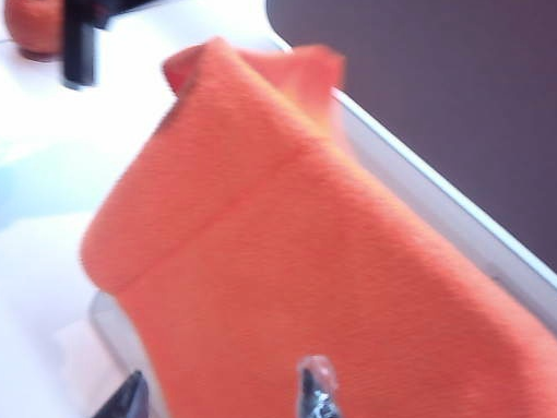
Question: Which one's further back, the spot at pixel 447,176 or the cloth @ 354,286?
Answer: The spot at pixel 447,176

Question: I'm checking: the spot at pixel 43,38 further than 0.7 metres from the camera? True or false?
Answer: False

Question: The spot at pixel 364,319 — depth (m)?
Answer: Approx. 0.221 metres

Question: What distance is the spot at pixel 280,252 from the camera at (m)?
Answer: Approx. 0.242 metres

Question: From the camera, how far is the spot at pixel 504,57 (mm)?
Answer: Approx. 423 millimetres

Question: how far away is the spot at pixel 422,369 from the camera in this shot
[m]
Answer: Approx. 0.209 metres

